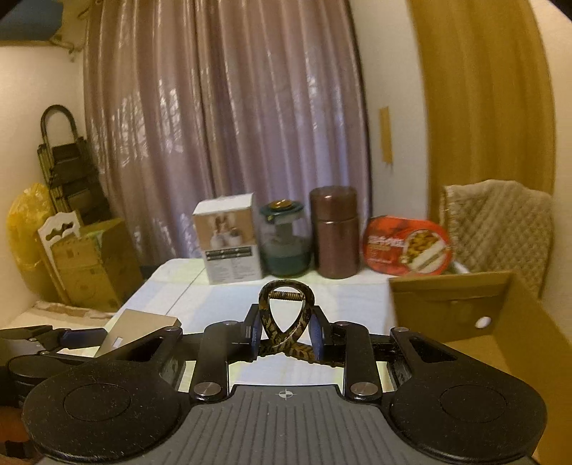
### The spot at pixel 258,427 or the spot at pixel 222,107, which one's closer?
spot at pixel 258,427

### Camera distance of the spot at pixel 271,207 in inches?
23.3

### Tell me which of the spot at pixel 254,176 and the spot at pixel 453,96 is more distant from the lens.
spot at pixel 254,176

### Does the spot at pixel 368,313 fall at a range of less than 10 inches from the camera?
No

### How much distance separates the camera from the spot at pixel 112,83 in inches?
49.7

